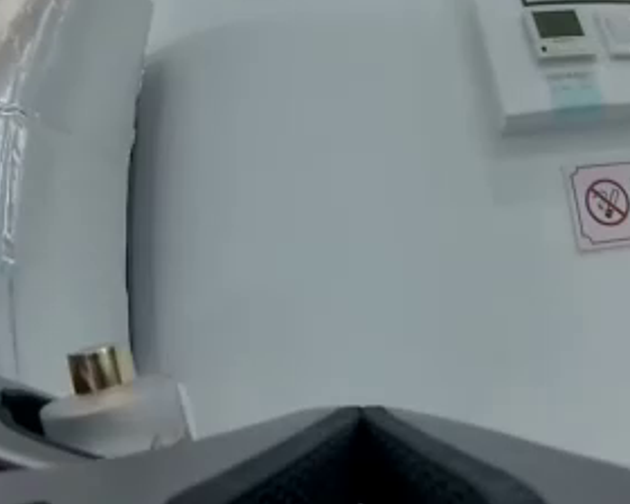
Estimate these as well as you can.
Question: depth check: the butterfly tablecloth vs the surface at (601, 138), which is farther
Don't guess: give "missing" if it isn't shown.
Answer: missing

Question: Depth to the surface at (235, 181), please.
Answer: 52.0 cm.

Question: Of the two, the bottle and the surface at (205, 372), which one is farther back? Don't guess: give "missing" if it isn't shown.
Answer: The surface at (205, 372).

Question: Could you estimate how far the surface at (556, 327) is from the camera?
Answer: 35.2 cm.

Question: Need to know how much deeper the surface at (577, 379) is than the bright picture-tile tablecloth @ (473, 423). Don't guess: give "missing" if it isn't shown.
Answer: missing

